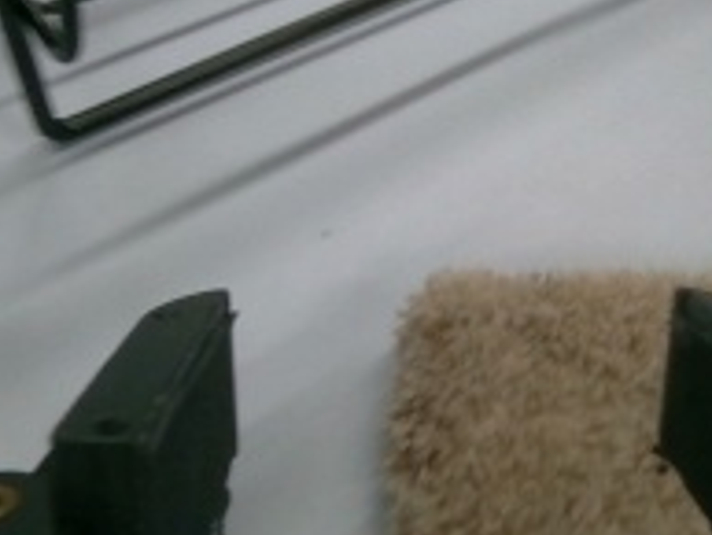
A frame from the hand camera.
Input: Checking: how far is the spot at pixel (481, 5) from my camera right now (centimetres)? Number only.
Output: 19.3
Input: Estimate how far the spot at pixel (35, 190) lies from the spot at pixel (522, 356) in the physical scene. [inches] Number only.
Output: 3.7
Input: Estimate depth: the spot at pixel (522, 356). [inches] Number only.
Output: 5.6
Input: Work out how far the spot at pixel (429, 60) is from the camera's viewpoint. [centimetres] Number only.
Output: 18.1
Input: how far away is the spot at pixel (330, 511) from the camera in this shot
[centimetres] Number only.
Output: 12.9
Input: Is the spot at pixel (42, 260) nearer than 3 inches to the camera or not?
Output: no
